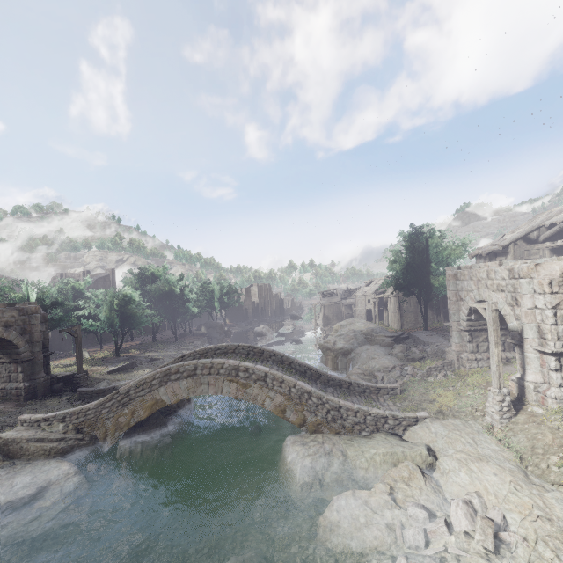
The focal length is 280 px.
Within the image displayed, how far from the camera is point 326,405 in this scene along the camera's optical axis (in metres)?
13.3

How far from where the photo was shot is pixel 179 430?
635 inches

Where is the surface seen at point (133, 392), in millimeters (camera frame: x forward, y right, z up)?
(14008, -7376, -5537)

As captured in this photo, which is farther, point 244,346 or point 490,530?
point 244,346

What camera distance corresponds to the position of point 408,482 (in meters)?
9.56

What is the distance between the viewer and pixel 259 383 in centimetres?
1346

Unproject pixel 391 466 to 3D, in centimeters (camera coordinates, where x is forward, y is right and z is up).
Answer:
(1050, 412, -691)

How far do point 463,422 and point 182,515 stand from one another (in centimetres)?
1208

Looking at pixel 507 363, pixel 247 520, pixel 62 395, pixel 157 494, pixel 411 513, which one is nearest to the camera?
pixel 411 513

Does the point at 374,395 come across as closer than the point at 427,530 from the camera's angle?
No

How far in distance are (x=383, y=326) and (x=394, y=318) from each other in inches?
112

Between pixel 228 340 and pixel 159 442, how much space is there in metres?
41.1

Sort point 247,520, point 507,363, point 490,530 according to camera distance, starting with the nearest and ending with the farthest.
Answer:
point 490,530, point 247,520, point 507,363

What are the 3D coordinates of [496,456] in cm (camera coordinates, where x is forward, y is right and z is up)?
(984, 752, -613)

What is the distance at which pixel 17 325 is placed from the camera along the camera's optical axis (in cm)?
1841

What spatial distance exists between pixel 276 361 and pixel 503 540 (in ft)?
38.6

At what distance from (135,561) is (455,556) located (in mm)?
9374

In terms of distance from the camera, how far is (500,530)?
7.58m

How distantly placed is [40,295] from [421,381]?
34.7 m

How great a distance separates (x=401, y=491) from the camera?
930cm

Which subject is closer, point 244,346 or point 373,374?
point 244,346

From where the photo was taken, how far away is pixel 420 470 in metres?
9.85

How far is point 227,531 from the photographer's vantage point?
9688 mm
